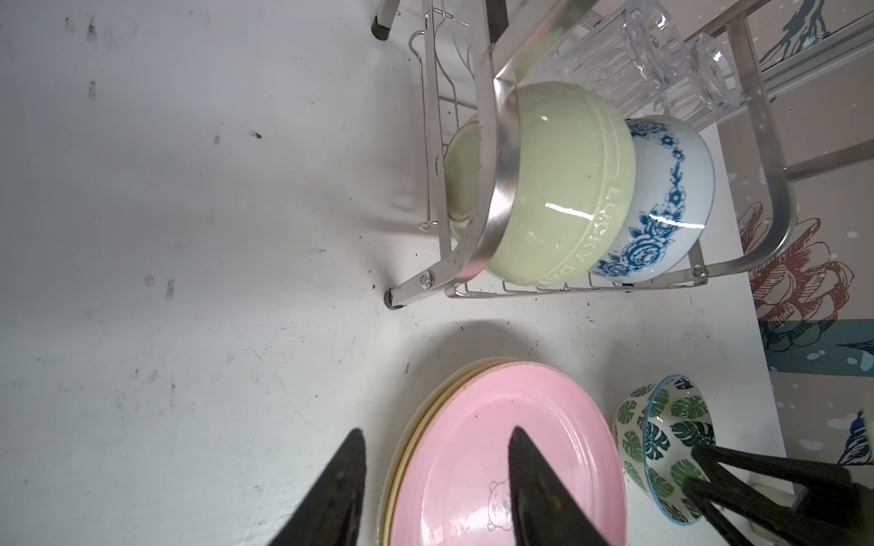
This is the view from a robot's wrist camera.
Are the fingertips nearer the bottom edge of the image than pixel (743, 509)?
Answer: no
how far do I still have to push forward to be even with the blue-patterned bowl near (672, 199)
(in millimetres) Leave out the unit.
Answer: 119
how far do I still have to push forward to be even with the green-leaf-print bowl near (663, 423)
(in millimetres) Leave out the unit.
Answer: 168
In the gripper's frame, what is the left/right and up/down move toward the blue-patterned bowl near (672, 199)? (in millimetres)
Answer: right: 145, up: 38
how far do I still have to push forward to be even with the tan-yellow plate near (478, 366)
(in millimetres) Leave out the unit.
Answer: 117
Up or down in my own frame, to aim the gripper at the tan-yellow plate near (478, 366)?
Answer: down
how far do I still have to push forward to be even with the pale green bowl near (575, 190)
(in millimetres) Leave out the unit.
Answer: 79
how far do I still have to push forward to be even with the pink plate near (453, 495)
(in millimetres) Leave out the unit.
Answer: 66
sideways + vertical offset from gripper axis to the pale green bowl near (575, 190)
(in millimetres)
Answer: right: 66, up: 53
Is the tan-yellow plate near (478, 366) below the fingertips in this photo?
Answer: no
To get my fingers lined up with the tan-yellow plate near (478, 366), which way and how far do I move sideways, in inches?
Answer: right: 1.4
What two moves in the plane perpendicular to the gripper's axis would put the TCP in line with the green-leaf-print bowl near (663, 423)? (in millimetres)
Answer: right: 256, down: 213
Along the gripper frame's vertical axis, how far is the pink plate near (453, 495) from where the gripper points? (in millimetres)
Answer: down: 147
